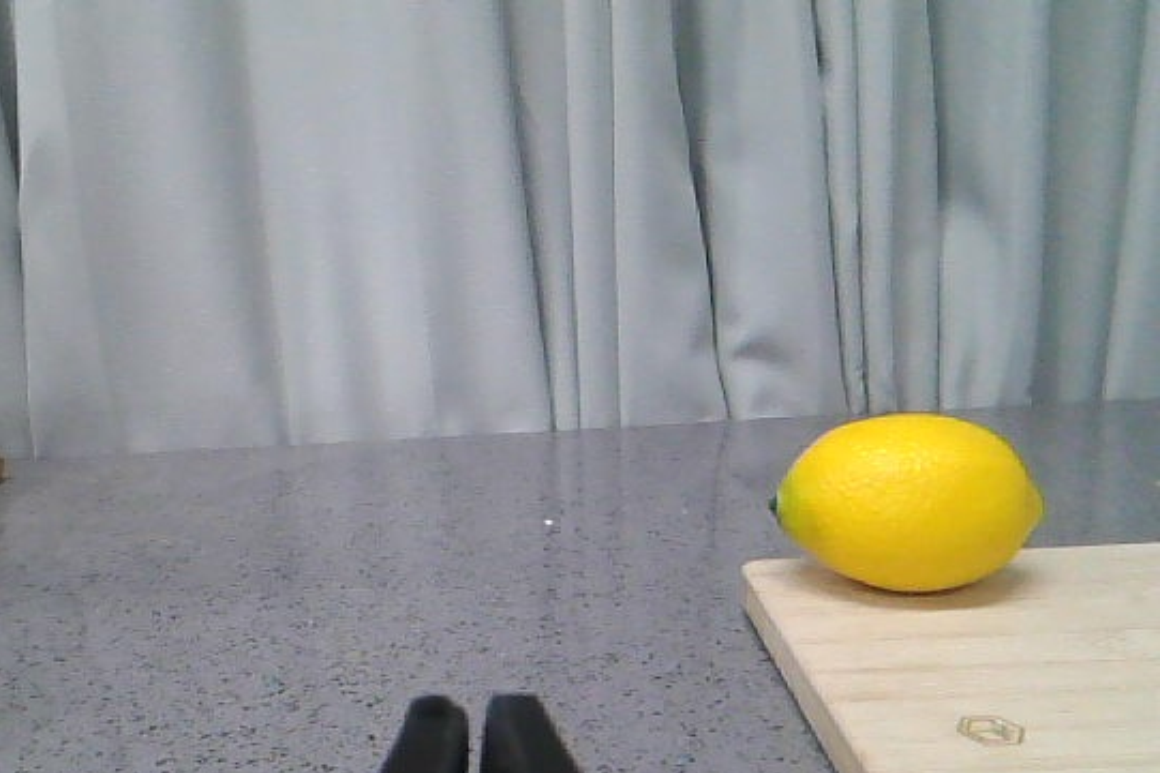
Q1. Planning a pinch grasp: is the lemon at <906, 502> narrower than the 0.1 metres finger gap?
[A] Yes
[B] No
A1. [A]

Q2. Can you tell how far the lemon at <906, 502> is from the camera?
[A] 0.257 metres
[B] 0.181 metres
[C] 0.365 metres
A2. [C]

